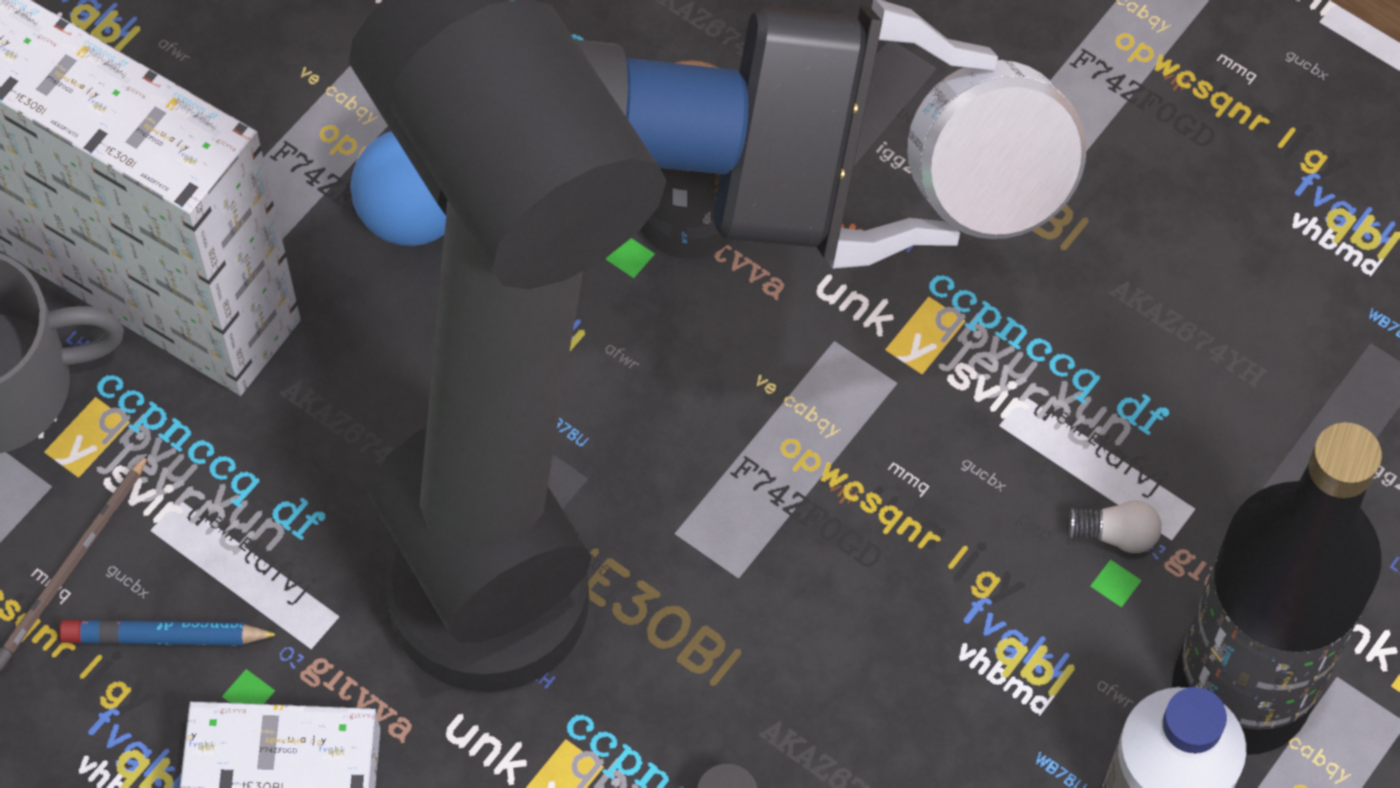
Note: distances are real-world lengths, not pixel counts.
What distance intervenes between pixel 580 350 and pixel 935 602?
9.81 inches

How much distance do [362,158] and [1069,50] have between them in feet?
1.403

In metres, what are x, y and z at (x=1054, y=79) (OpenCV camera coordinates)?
(0.210, -0.186, 1.883)

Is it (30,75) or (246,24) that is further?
(246,24)

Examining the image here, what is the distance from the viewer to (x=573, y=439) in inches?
69.97

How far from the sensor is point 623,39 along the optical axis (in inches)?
74.52

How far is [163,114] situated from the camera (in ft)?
5.326

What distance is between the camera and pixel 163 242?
1.656 metres

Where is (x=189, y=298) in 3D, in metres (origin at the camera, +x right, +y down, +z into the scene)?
(-0.273, -0.051, 1.703)

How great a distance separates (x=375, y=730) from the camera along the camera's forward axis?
5.503 feet

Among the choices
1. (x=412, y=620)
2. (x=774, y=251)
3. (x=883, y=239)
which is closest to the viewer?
(x=883, y=239)

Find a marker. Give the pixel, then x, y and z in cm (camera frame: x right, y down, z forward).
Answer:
(159, 632), at (-29.1, 12.8, 171.2)

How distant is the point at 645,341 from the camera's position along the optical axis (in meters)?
1.804

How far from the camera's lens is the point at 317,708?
5.484 ft

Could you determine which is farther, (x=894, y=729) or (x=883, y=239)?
(x=894, y=729)

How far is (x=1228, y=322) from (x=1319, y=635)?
1.017 ft

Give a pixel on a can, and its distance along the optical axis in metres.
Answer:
[996, 150], 1.568 metres

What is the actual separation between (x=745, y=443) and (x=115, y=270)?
1.180 ft

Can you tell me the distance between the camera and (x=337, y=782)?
5.426ft
